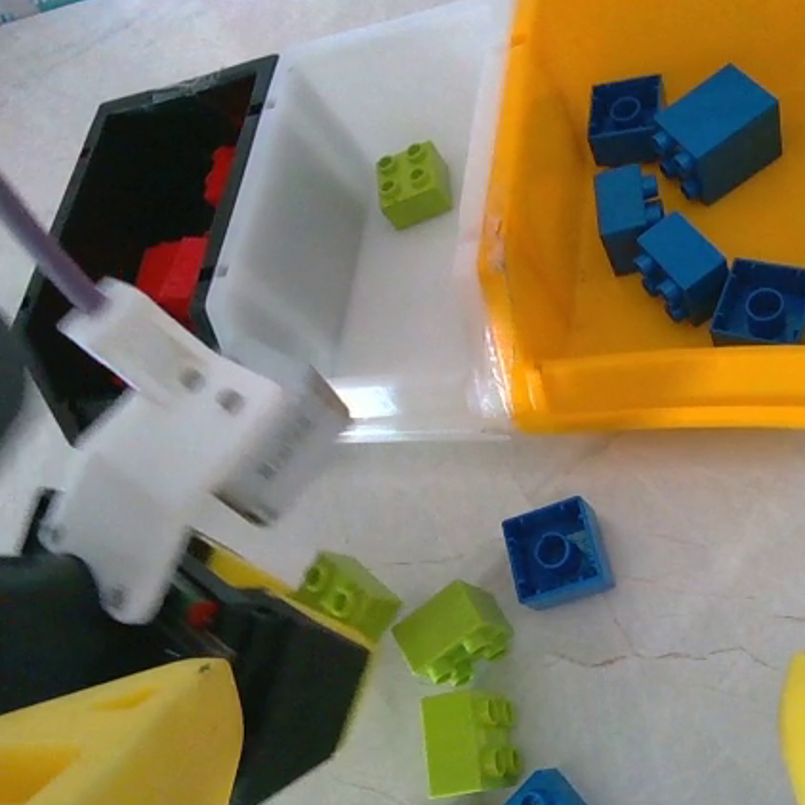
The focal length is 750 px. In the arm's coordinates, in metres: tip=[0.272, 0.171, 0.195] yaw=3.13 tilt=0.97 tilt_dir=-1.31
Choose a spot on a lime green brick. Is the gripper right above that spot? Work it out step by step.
Lime green brick: pixel (458, 628)
Going straight down, the gripper lands at: (705, 746)
Error right in the image: about -0.075 m
Error up in the image: about 0.039 m
Image right, in the arm's axes = (cos(yaw), sin(yaw)) = (cos(3.13), sin(3.13)) = (-1.000, 0.012)
Image up, in the arm's axes = (-sin(yaw), cos(yaw)) = (-0.012, -1.000)
Move = error right * image right + error up * image up = -0.075 * (-1.000, 0.012) + 0.039 * (-0.012, -1.000) = (0.075, -0.040) m
New position = tip + move = (0.272, 0.171) + (0.075, -0.040) = (0.347, 0.131) m
Length of the move = sqrt(0.075^2 + (-0.040)^2) = 0.085 m
Lined up (within 0.02 m)? 0.085 >= 0.02, so no
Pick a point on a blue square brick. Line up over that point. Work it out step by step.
Blue square brick: pixel (767, 300)
Going straight down, the gripper lands at: (705, 746)
Error right in the image: about 0.044 m
Error up in the image: about 0.148 m
Image right, in the arm's axes = (cos(yaw), sin(yaw)) = (cos(3.13), sin(3.13)) = (-1.000, 0.012)
Image up, in the arm's axes = (-sin(yaw), cos(yaw)) = (-0.012, -1.000)
Move = error right * image right + error up * image up = 0.044 * (-1.000, 0.012) + 0.148 * (-0.012, -1.000) = (-0.046, -0.147) m
New position = tip + move = (0.272, 0.171) + (-0.046, -0.147) = (0.226, 0.024) m
Length of the move = sqrt((-0.046)^2 + (-0.147)^2) = 0.154 m
Lined up before the move (within 0.02 m)? 0.154 >= 0.02, so no
